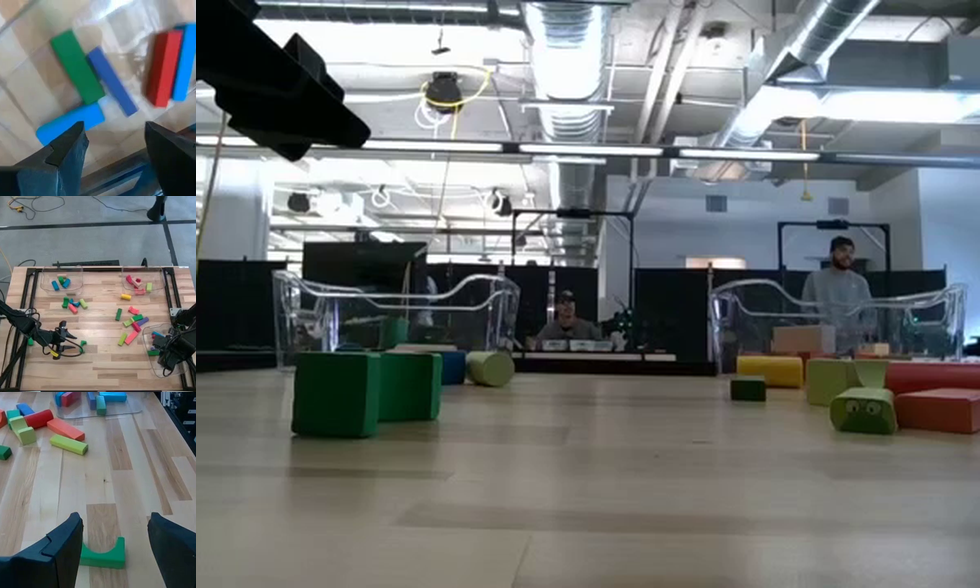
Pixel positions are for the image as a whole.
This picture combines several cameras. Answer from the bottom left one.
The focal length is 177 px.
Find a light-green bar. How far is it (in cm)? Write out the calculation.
Position in the image: (68, 444)
Opposite edges: (51, 438), (87, 450)
Apparent size = sqrt((87 - 51)^2 + (450 - 438)^2) = 38 px
Physical size: about 7.9 cm
Distance = focal length * physical size / apparent size = 177 * 7.9 / 38 = 36.8 cm
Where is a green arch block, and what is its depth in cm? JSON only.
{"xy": [102, 554], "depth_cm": 19.8}
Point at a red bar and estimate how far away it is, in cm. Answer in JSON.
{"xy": [65, 429], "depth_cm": 37.3}
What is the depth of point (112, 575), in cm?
21.2
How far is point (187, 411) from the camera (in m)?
0.62
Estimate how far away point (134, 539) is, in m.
0.24
